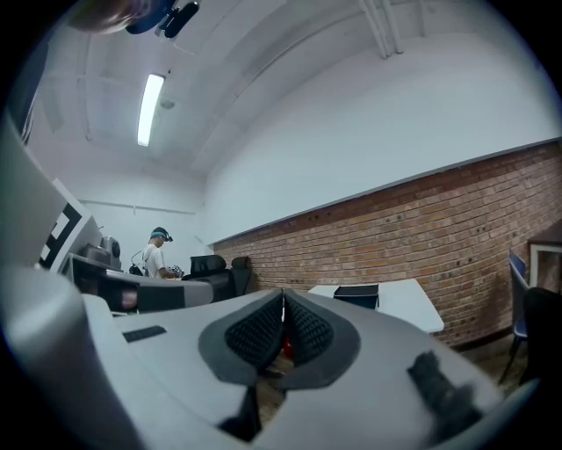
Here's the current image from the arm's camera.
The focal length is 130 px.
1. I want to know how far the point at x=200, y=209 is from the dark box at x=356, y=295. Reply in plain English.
Roughly 3.19 m in a straight line.
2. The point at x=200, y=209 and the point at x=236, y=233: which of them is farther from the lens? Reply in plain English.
the point at x=200, y=209
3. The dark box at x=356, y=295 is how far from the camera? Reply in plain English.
About 0.60 m.
